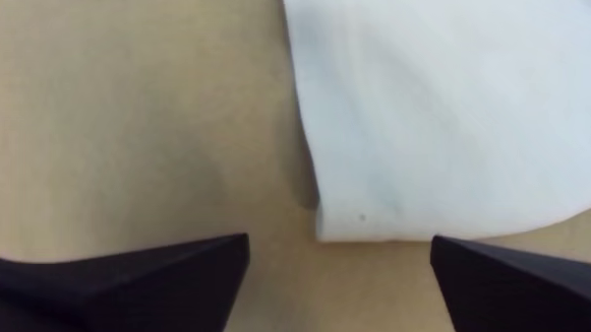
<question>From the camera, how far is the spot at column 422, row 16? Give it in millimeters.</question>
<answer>About 147 millimeters from the camera.</answer>
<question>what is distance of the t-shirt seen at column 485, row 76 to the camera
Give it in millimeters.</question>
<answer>I'd estimate 154 millimeters.</answer>
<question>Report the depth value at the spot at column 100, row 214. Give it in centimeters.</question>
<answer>Looks like 12.4 centimeters.</answer>
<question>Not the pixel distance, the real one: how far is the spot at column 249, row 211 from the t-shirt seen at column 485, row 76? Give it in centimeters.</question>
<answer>The distance is about 13.1 centimeters.</answer>
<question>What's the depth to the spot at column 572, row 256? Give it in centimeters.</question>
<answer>16.8 centimeters.</answer>
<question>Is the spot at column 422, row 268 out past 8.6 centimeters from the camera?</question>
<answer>yes</answer>
